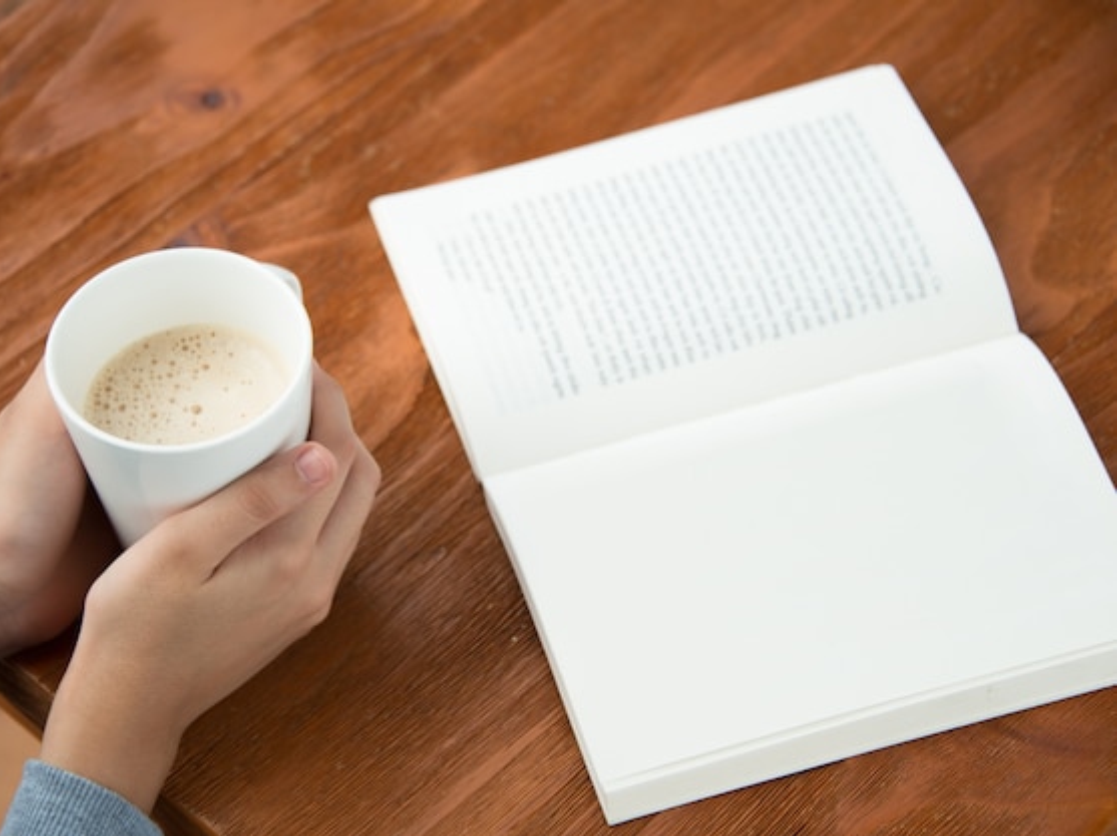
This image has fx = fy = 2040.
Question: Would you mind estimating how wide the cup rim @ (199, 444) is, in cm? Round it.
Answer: Roughly 8 centimetres

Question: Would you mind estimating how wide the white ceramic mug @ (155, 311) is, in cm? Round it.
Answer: Roughly 8 centimetres

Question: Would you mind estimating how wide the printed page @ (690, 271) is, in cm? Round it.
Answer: Roughly 11 centimetres

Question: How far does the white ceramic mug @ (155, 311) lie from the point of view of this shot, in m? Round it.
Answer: Roughly 0.64 metres

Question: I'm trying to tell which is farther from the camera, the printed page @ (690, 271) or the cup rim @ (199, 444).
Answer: The printed page

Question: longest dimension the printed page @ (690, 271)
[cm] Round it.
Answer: Roughly 21 centimetres

